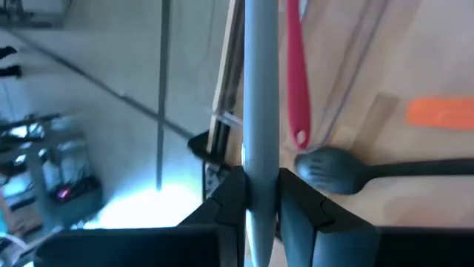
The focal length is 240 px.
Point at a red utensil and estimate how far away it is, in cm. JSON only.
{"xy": [295, 74], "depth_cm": 23.7}
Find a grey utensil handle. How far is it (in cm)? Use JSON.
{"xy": [260, 96], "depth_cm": 9.3}
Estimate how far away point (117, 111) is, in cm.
219.9
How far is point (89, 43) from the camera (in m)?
2.093
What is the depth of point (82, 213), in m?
2.818
